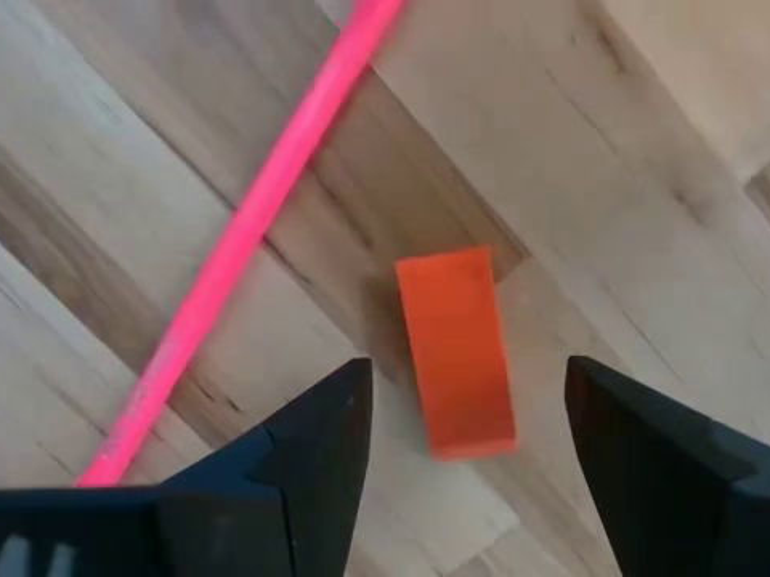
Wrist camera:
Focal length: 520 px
To grasp the pink stick at (251, 209), the jaws have to slide left.
Judging by the wrist camera, the tool tip reaches alignment with the pink stick at (251, 209) by moving up.
Along the gripper's pointing direction, the small orange-red eraser at (456, 353) lies ahead of the fingertips by 7 mm.
In the tool frame, the up-or-down offset from the tool line to the small orange-red eraser at (456, 353) is 2 mm up.
